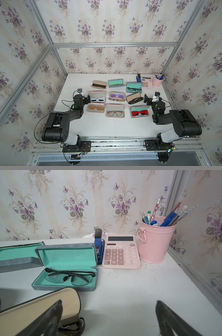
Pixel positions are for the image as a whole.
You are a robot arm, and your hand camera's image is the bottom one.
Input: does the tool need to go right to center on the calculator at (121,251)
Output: yes
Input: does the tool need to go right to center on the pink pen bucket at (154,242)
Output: yes
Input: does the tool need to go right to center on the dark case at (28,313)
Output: no
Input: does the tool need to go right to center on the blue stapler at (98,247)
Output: no
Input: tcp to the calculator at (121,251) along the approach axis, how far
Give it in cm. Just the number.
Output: 24.5
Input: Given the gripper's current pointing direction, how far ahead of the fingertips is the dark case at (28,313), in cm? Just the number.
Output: 4.3
